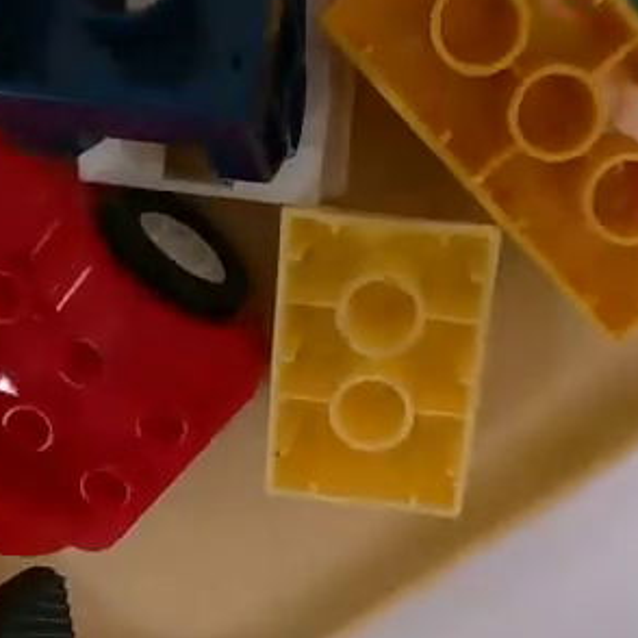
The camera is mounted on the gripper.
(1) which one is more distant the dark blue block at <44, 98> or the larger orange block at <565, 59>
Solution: The larger orange block sits farther back.
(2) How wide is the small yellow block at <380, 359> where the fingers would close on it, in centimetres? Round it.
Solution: Close to 3 centimetres.
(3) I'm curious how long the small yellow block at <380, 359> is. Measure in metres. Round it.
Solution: It measures roughly 0.05 metres.
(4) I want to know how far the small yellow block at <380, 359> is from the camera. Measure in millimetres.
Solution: It's 132 millimetres away.
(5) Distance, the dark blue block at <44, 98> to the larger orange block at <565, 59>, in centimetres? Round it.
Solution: It's about 7 centimetres.
